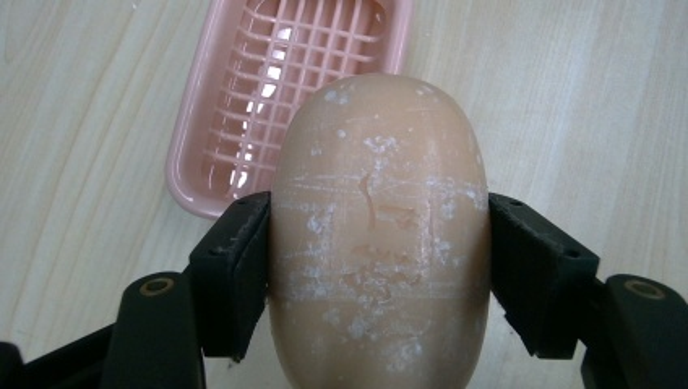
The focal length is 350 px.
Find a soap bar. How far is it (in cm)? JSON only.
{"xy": [378, 287], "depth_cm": 7.2}
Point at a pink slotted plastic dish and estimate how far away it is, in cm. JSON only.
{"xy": [279, 46], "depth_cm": 16.6}
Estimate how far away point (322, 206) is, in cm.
7.6
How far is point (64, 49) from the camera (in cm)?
18.3
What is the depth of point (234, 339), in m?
0.07
